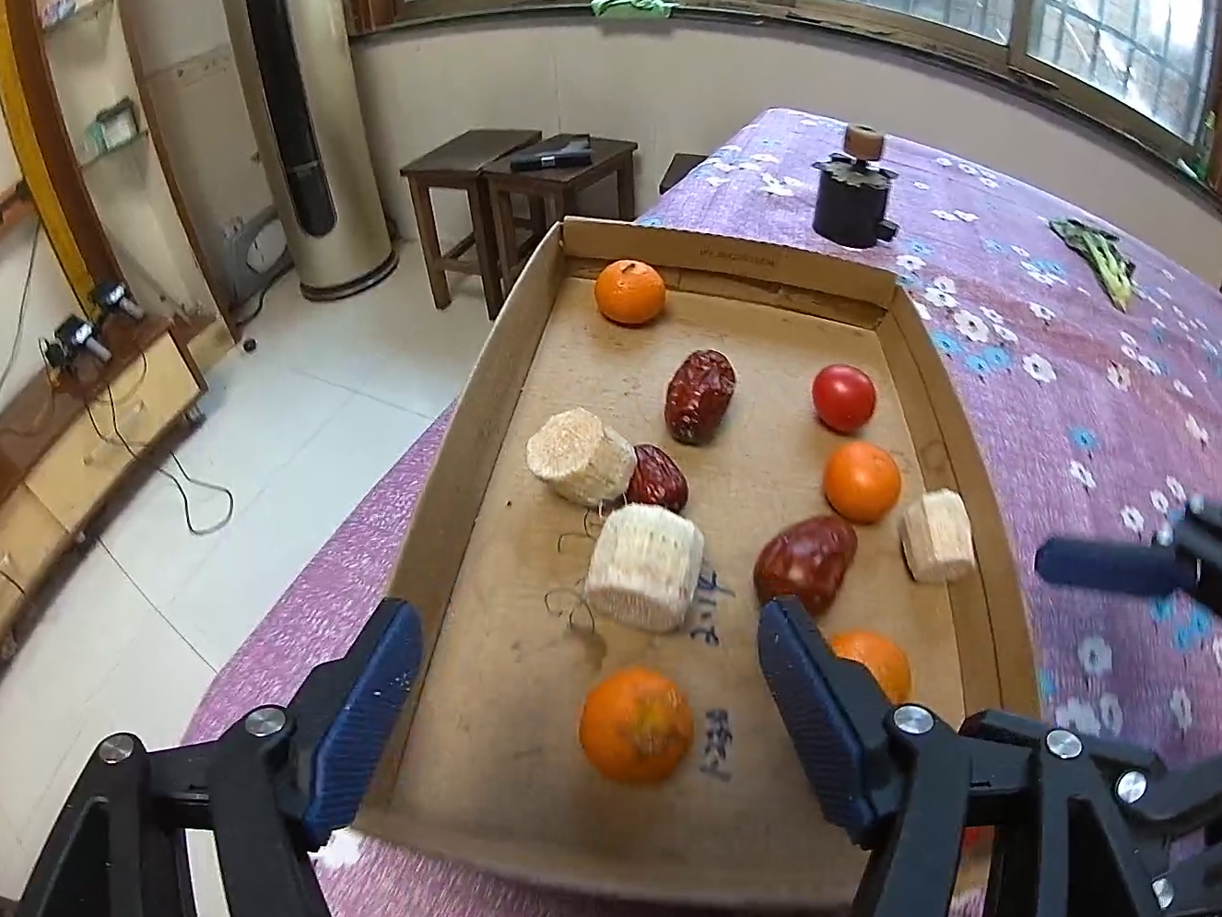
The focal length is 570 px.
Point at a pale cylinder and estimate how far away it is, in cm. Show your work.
Position in the image: (581, 455)
Edges: (540, 426), (623, 492)
Size in the image = sqrt((623 - 540)**2 + (492 - 426)**2) = 106 px
Physical size ~ 3.9 cm
Depth = focal length * physical size / size in the image = 570 * 3.9 / 106 = 21.0 cm
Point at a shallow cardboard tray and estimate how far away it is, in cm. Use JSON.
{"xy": [728, 257], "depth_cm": 30.1}
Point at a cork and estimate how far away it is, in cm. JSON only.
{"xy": [864, 141], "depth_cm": 34.2}
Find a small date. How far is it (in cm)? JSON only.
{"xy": [659, 478], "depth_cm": 20.2}
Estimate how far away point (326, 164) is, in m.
1.474
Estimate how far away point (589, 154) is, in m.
1.261
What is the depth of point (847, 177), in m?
0.361
